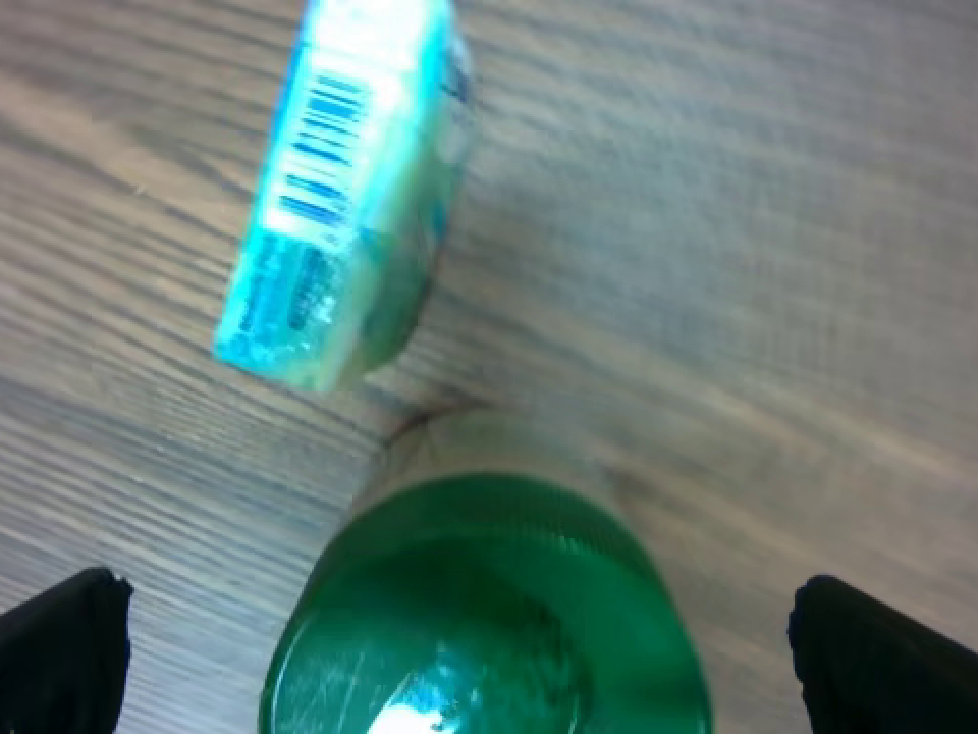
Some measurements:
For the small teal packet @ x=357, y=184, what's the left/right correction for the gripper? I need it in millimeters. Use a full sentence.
In the left-right direction, the small teal packet @ x=357, y=184 is displaced from the claw by 21 mm left.
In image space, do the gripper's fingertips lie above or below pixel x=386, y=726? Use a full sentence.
The gripper's fingertips appear above pixel x=386, y=726 in the camera image.
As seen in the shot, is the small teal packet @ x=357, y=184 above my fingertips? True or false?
True.
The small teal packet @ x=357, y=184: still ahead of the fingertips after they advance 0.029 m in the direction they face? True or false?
True
